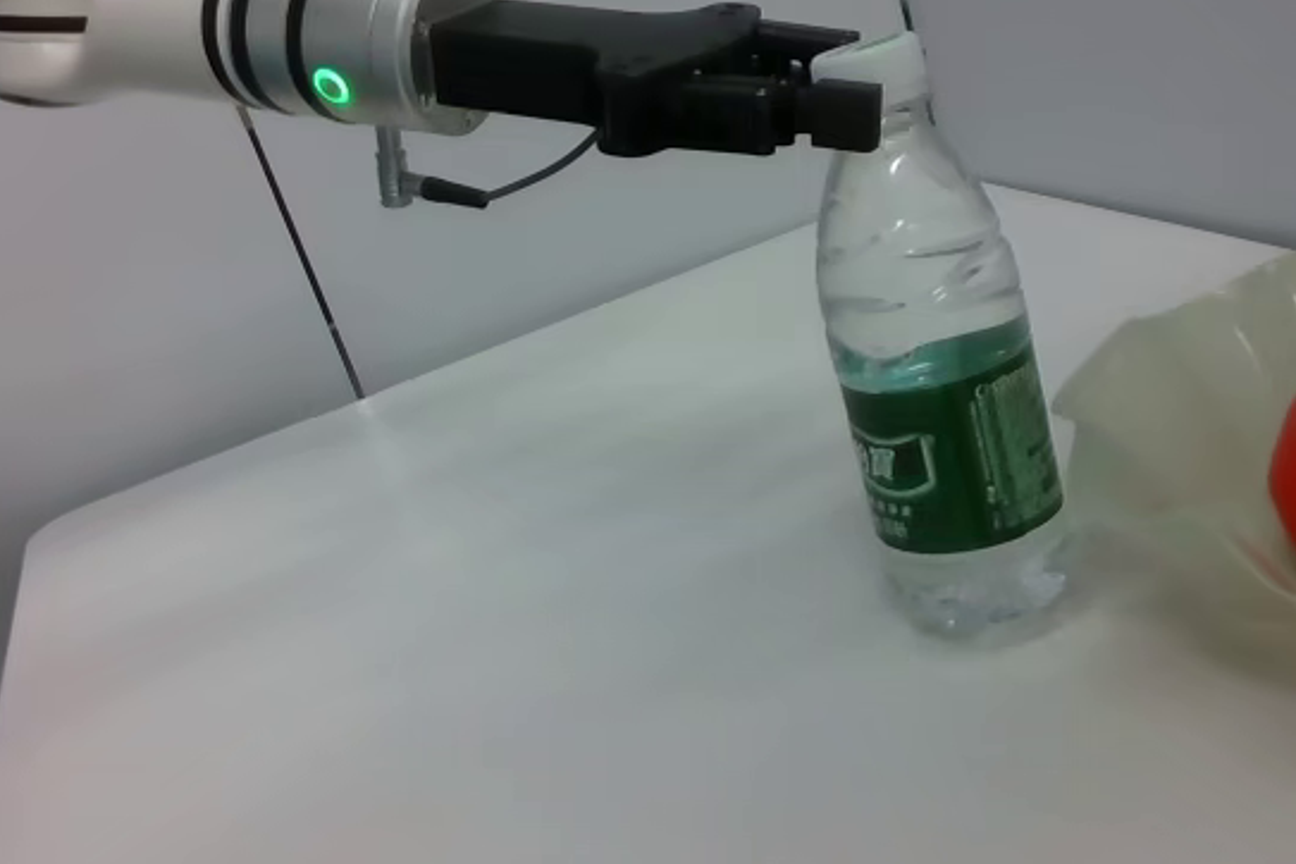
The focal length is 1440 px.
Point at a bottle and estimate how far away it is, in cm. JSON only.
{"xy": [922, 297], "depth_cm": 40.7}
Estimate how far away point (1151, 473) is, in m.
0.445
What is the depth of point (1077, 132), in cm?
81.3
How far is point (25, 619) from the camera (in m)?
0.668
